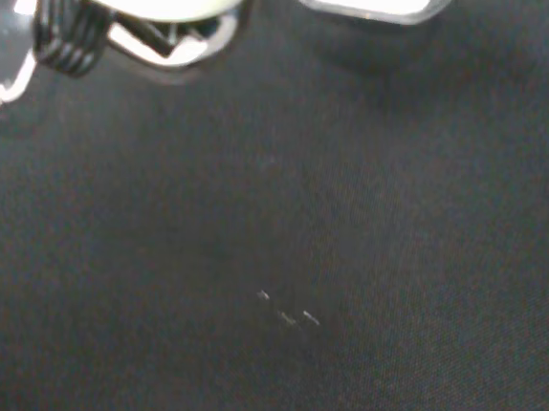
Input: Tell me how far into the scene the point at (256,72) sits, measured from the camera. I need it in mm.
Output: Approximately 194 millimeters.
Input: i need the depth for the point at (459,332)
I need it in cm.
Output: Maybe 16.0 centimeters.
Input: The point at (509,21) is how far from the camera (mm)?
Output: 197 millimeters or so.
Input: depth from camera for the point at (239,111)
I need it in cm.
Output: Roughly 18.9 centimeters.
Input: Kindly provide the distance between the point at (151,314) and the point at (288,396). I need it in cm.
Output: Estimated: 4.5 centimeters.
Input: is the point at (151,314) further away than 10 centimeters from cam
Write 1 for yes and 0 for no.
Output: 1
